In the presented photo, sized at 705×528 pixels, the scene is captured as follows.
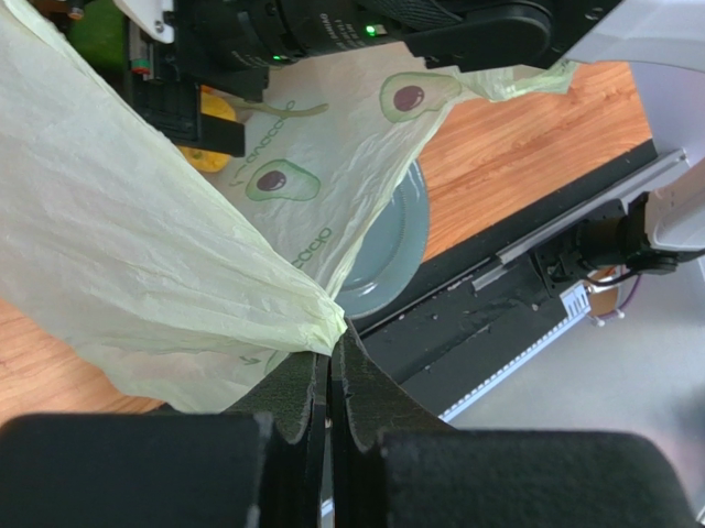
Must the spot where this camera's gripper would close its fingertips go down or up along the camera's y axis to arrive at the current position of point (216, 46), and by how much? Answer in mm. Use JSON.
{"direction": "up", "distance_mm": 135}

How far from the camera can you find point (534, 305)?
1.942 ft

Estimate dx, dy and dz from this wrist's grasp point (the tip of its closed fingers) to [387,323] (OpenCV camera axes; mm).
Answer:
(42, 42, 345)

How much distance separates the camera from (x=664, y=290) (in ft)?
2.405

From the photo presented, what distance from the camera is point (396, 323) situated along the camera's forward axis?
1.631ft

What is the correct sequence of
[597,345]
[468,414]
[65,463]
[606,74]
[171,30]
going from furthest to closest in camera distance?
[606,74], [597,345], [468,414], [171,30], [65,463]

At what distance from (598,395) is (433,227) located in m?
0.339

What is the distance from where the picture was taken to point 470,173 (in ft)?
1.857

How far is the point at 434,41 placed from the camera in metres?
0.200

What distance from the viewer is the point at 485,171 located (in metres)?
0.578

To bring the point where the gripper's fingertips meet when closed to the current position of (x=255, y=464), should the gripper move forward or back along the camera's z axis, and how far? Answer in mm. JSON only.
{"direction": "back", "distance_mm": 117}

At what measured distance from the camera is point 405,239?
494 millimetres

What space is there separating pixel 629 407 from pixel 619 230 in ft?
0.875

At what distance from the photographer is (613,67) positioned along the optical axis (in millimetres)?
722

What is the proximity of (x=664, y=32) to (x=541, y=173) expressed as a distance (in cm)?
43.7

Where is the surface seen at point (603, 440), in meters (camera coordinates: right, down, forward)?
(0.017, 0.012, 0.033)

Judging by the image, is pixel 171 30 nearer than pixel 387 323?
Yes

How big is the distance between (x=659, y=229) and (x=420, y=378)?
0.289 m

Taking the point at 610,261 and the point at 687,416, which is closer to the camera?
the point at 610,261

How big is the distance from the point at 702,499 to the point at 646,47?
0.801 metres

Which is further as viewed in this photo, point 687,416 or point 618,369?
point 687,416

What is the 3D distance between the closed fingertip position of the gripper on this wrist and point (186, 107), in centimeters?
17.7

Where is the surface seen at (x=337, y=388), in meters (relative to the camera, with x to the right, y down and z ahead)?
(-0.003, 0.024, 0.091)

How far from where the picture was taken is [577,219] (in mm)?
647

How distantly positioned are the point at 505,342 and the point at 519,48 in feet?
1.388

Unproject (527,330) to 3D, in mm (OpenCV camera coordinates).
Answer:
(211, 81, 583)

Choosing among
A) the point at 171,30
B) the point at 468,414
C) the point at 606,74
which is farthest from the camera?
the point at 606,74
